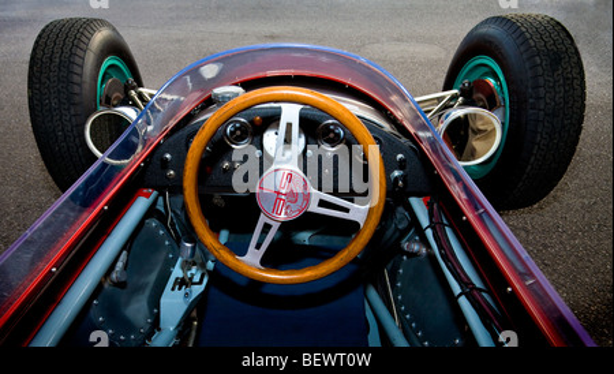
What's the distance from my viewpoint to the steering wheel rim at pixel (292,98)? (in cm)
Maybe 102.5 cm.
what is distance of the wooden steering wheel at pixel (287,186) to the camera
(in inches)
That's 41.2 in.
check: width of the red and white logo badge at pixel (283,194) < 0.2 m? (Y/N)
Y
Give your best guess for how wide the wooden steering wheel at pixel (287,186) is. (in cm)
Around 37.5 cm, I'd say.
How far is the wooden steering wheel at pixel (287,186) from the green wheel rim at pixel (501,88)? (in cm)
The distance is about 97.6 cm.
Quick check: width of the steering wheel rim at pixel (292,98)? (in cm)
The steering wheel rim at pixel (292,98): about 36.8 cm.
